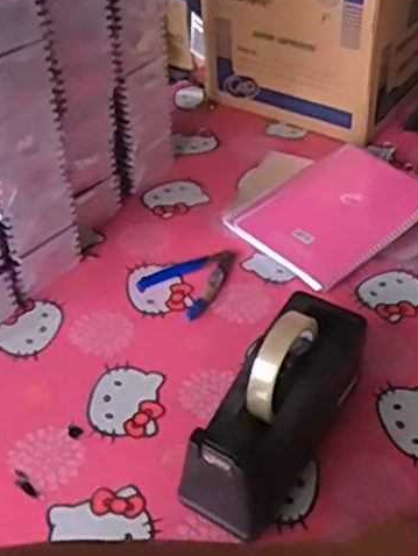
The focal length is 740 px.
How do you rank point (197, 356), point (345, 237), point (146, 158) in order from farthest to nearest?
point (146, 158)
point (345, 237)
point (197, 356)

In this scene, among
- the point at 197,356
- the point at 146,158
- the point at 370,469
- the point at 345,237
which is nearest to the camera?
the point at 370,469

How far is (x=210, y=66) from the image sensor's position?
1183 mm

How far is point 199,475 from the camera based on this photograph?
645 millimetres

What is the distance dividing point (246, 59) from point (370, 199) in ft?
1.11

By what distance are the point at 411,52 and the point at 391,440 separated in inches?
26.02

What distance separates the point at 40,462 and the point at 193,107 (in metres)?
0.69

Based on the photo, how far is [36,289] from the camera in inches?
34.07

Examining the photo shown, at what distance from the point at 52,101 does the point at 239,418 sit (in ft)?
1.23

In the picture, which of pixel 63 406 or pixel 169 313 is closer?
pixel 63 406

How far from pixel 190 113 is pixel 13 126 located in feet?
1.64

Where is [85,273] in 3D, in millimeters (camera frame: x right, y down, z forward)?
(-147, -6, 901)

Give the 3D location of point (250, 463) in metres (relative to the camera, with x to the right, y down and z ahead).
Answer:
(0.036, 0.155, 0.637)

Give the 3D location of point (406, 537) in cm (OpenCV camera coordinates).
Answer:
(13.8, 18.0, 52.4)

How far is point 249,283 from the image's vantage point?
0.87m

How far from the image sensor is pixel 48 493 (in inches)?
26.59

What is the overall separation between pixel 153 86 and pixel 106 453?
0.49 m

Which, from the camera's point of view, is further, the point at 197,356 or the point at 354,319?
the point at 197,356

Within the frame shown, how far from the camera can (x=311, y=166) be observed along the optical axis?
1.01 metres

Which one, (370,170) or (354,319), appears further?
(370,170)

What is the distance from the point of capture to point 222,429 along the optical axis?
2.105 feet

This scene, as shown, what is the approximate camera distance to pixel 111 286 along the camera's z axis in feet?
2.86

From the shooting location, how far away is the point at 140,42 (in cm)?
90.6
